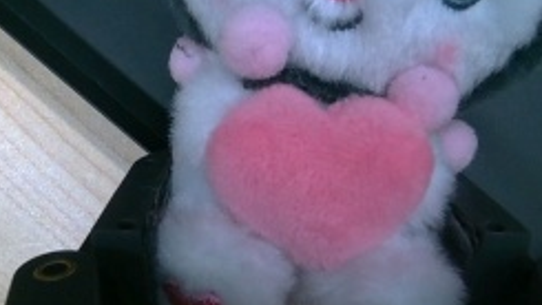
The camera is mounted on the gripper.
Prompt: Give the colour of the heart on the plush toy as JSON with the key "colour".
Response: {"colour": "pink"}

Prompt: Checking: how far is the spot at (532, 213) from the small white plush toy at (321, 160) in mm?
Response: Approximately 126 millimeters.

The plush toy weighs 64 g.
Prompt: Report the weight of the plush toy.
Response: 64 g

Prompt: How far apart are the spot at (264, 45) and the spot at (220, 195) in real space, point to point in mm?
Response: Approximately 23 millimeters.

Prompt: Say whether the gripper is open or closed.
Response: The gripper is open, with its black parts apart on either side of the toy.

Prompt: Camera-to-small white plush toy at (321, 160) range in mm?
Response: Approximately 70 millimeters.

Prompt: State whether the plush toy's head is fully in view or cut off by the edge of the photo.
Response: Cut off at the top

